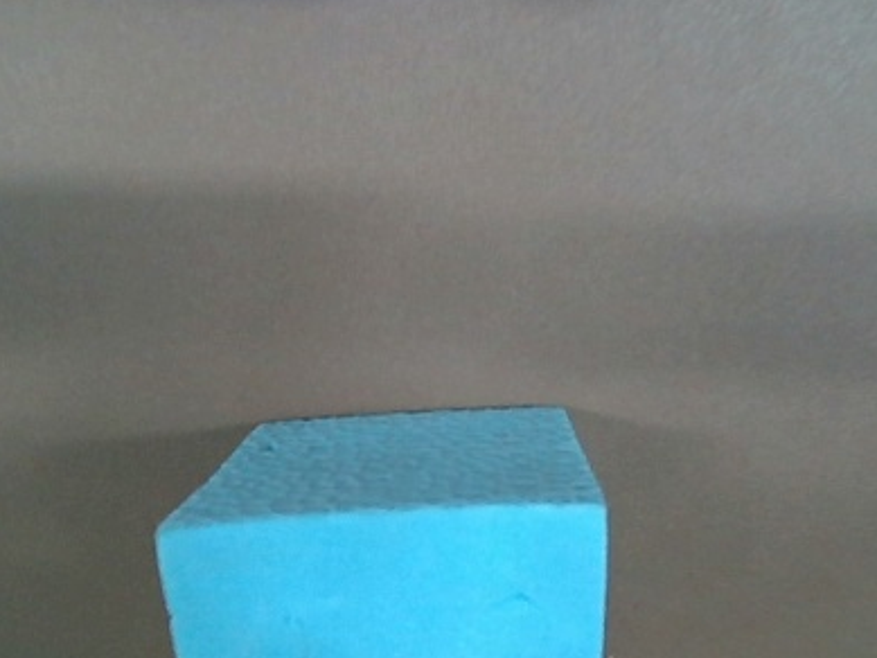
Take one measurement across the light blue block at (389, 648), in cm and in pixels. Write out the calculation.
Actual size: about 5.5 cm
Edge pixels: (176, 648), (600, 648)
Size in the image = 600 - 176 = 424 px
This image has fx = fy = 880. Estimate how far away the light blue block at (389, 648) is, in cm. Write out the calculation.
Depth = focal length * actual size / size in the image = 880 * 5.5 / 424 = 11.4 cm
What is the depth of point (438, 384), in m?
0.167
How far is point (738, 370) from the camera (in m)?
0.168
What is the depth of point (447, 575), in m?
0.110
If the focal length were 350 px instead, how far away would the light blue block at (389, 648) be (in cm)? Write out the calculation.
Depth = focal length * actual size / size in the image = 350 * 5.5 / 424 = 4.5 cm
